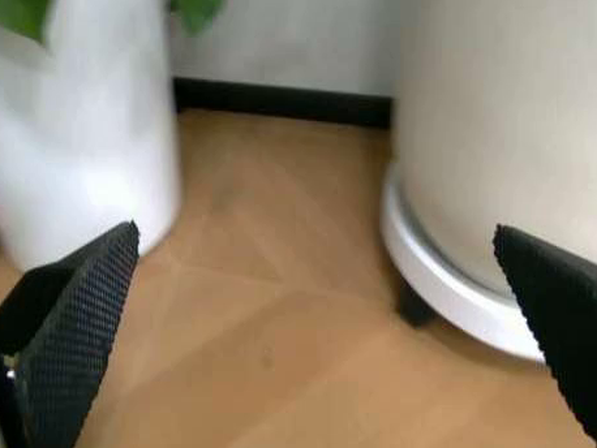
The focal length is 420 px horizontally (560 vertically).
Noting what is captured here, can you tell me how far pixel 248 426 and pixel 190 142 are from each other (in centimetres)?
57.5

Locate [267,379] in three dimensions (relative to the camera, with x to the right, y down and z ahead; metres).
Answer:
(-0.046, 0.172, 0.620)

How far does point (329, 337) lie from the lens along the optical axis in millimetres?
669

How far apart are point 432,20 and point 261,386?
42.8cm

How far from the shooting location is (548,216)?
0.475 meters

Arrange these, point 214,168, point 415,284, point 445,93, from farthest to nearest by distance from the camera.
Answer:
point 214,168
point 415,284
point 445,93

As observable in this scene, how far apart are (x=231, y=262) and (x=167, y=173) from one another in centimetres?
17.3

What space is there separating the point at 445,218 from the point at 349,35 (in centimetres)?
52.3

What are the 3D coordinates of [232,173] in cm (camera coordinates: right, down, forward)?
(-14.5, -8.2, 92.0)

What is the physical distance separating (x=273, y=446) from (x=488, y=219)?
346 mm

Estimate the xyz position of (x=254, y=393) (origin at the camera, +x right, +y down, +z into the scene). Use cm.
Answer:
(-6.4, 18.4, 60.6)

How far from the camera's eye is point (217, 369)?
628 mm

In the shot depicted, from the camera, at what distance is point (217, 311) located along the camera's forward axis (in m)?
0.694

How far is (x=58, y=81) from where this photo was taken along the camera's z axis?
1.807 ft

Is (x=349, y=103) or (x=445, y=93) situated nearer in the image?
(x=445, y=93)

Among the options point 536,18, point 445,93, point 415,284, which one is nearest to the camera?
point 536,18

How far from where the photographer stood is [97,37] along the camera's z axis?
55.9 centimetres

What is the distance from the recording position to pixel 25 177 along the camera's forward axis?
1.992 ft

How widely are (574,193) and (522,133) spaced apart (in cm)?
7.1

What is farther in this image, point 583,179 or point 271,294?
point 271,294

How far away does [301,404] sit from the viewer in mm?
599

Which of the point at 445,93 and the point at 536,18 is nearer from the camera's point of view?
the point at 536,18

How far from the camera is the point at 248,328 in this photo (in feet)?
2.210
